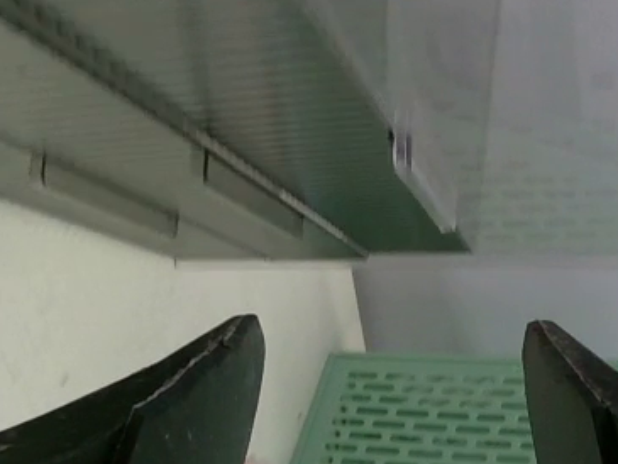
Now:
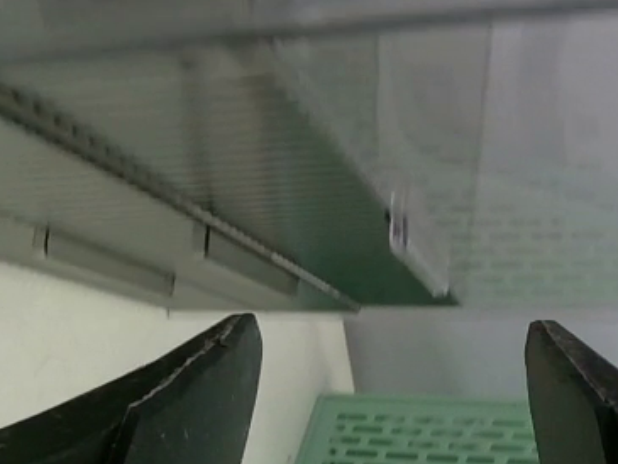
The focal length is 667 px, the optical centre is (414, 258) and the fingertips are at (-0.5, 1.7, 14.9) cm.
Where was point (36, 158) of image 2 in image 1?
[22, 62]
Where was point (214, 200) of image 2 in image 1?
[213, 122]
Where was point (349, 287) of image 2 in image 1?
[357, 229]
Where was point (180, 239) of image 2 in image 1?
[178, 164]
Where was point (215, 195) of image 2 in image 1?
[215, 118]
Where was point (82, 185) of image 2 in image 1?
[73, 98]
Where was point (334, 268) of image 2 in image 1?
[340, 207]
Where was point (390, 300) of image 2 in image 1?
[398, 245]
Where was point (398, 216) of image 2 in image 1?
[402, 135]
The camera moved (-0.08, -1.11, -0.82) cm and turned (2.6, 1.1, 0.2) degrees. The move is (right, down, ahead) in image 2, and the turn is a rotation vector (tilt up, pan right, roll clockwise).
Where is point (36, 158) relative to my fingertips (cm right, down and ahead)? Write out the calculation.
Same point in image 1: (22, 62)
Lens distortion: small
Without the rotation = (22, 62) rotated by (-2.6, -1.1, -0.2) degrees = (9, 94)
Shift in y = 94 - 158 = -64 px
Pixels from centre = 94 - 258 = -164 px
Depth = (focal length * move down - pixels from centre * move ahead) / shift = (667 * (-1.11) - (-164) * (-0.82)) / (-64) = (-740.37 - 134.48) / (-64) = -874.85 / (-64) = 13.7 cm
Right of the camera = (x - centre x) * depth / focal length = (36 - 414) * 13.7 / 667 = -7.8 cm
Down from the camera = (y - centre y) * depth / focal length = (158 - 258) * 13.7 / 667 = -2.1 cm
Offset = (right, down, depth) - fingertips = (-7.8, -2.1, 13.7) - (-0.5, 1.7, 14.9) = (-7.3, -3.8, -1.2) cm
Between the fingers? no
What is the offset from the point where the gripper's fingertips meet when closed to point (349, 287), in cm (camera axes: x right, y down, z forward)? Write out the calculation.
Same point in image 1: (357, 229)
Lens distortion: small
Without the rotation = (357, 229) rotated by (-2.6, -1.1, -0.2) degrees = (344, 259)
Shift in y = 259 - 287 = -28 px
Pixels from centre = 259 - 258 = 1 px
Depth = (focal length * move down - pixels from centre * move ahead) / shift = (667 * (-1.11) - 1 * (-0.82)) / (-28) = (-740.37 - (-0.82)) / (-28) = -739.55 / (-28) = 26.4 cm
Right of the camera = (x - centre x) * depth / focal length = (349 - 414) * 26.4 / 667 = -2.6 cm
Down from the camera = (y - centre y) * depth / focal length = (287 - 258) * 26.4 / 667 = 1.1 cm
Offset = (right, down, depth) - fingertips = (-2.6, 1.1, 26.4) - (-0.5, 1.7, 14.9) = (-2.1, -0.6, 11.5) cm
Between the fingers? no
